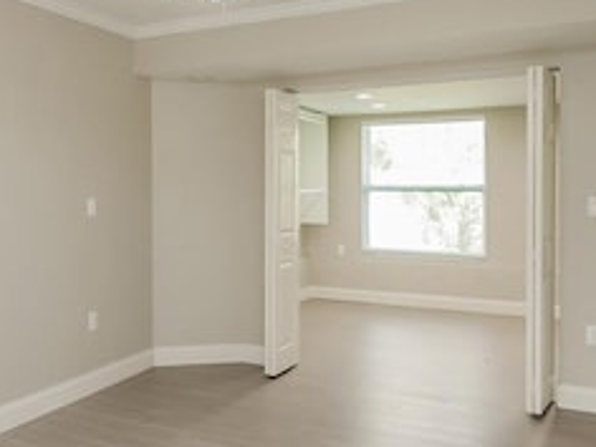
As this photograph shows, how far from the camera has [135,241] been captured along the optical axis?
4933mm

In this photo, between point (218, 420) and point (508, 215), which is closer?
point (218, 420)

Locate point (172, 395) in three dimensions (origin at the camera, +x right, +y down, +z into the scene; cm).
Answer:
(-83, 111, 453)

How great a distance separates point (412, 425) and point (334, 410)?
0.48 metres

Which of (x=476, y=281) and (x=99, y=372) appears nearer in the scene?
(x=99, y=372)

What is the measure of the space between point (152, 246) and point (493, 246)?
14.1 ft

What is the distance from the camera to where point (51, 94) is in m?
4.03

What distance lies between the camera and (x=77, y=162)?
4291mm

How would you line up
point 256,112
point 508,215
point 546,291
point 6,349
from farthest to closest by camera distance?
point 508,215 > point 256,112 > point 546,291 > point 6,349

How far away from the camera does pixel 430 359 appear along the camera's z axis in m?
5.84

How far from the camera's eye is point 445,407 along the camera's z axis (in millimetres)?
4562

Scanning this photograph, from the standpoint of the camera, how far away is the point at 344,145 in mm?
8779

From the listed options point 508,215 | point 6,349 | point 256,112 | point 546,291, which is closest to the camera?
point 6,349

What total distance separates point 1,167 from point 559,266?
3371 mm

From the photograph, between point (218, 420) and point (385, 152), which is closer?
point (218, 420)

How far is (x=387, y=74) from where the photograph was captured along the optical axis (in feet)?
16.3

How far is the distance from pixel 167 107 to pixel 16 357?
2.18m

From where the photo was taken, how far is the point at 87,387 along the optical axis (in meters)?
4.40

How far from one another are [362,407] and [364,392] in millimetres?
340

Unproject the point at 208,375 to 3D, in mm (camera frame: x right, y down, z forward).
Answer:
(-671, 1082, 5036)

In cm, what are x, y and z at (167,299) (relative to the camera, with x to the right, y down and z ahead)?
(-100, 57, 520)

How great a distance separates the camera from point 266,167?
4965 mm

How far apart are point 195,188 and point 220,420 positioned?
183cm
